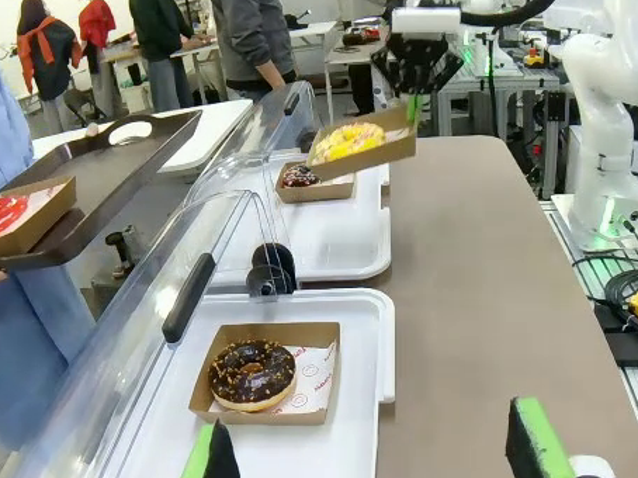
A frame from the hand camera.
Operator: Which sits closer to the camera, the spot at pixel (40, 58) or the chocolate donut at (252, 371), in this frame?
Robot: the chocolate donut at (252, 371)
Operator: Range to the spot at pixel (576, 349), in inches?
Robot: 20.3 in
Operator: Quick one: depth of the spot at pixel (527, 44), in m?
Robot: 2.538 m
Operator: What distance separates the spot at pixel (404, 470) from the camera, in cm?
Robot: 42.1 cm
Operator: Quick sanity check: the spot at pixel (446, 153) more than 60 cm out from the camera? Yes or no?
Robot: yes
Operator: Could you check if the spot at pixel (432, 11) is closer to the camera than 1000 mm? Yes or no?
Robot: yes
